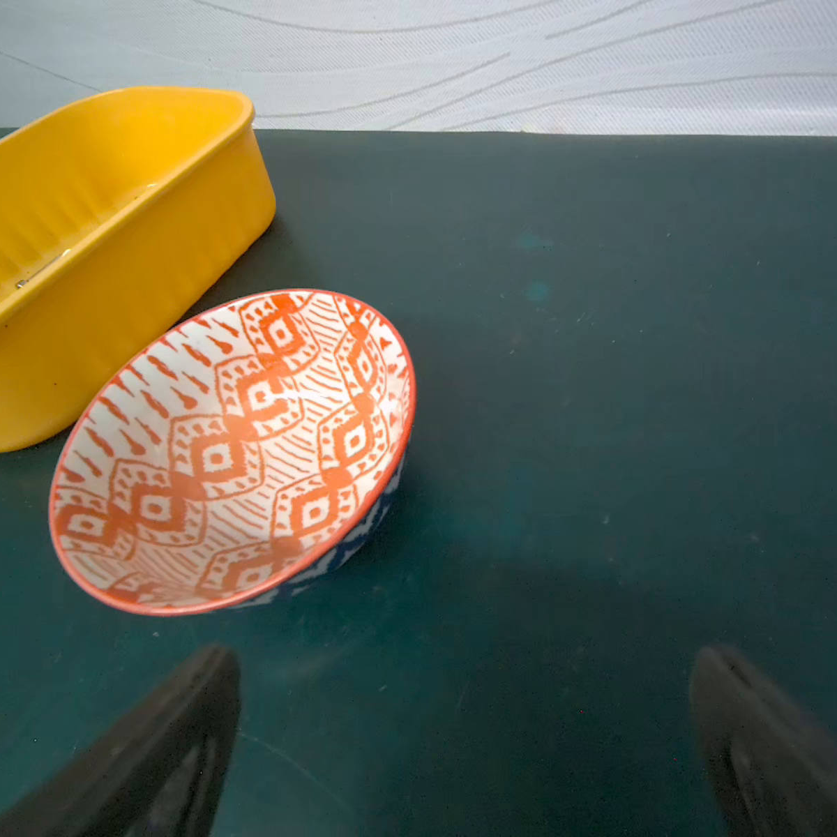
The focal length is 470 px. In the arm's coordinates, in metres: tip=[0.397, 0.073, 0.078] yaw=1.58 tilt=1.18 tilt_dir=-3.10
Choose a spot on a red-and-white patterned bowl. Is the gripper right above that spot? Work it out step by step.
Red-and-white patterned bowl: pixel (227, 478)
Spot straight below the gripper: (473, 737)
Error right in the image ≈ -0.098 m
Error up in the image ≈ 0.082 m
Image right, in the arm's axes = (cos(yaw), sin(yaw)) = (cos(1.58), sin(1.58)) = (-0.009, 1.000)
Image up, in the arm's axes = (-sin(yaw), cos(yaw)) = (-1.000, -0.009)
Move = error right × image right + error up × image up = -0.098 × (-0.009, 1.000) + 0.082 × (-1.000, -0.009) = (-0.081, -0.099) m
Target = tip + move = (0.397, 0.073) + (-0.081, -0.099) = (0.316, -0.026) m
Distance to move = √((-0.081)² + (-0.099)²) = 0.128 m
Lined up (within 0.02 m)? 0.128 ≥ 0.02, so no
